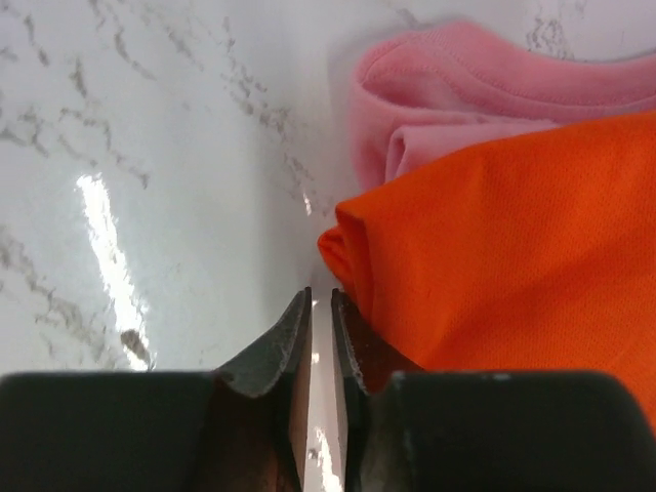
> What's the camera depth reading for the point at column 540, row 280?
Approx. 4.8in.
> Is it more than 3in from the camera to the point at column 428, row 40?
Yes.
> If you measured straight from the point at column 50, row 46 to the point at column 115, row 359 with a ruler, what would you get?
Approx. 4.2in.
